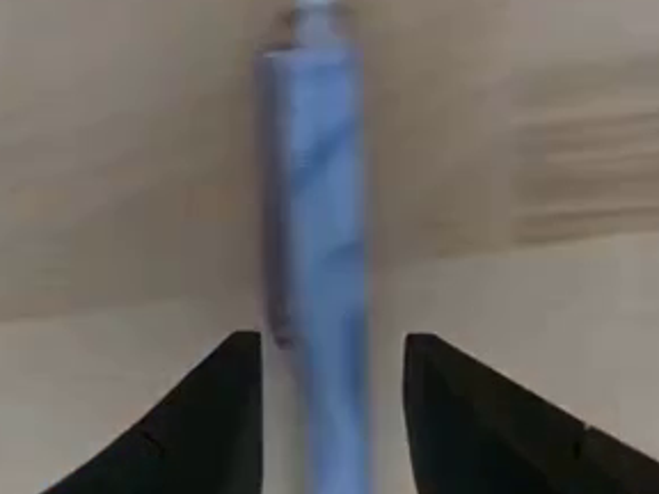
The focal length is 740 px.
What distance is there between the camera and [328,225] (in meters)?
0.107

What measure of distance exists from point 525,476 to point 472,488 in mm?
13

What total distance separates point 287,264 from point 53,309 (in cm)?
3.7

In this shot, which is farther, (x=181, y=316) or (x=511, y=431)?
(x=181, y=316)

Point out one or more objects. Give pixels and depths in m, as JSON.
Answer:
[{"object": "pale blue pen", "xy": [310, 211], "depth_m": 0.107}]

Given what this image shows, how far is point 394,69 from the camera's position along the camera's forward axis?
0.107 meters

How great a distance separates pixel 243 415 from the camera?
78 millimetres

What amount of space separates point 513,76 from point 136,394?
7.5 cm

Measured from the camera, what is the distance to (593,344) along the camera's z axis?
0.124m

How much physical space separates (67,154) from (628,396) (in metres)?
0.098

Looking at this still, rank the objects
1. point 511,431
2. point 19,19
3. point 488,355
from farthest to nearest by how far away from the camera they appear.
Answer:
1. point 488,355
2. point 19,19
3. point 511,431

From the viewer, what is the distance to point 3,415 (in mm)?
113

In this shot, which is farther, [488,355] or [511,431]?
[488,355]

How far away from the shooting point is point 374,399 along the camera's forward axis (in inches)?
4.77

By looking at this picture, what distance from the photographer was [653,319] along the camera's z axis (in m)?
0.124

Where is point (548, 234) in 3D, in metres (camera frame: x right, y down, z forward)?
(0.033, -0.002, 0.117)

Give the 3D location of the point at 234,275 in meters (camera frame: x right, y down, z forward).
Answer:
(-0.015, 0.004, 0.112)

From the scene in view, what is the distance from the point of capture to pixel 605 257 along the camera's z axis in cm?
12.0
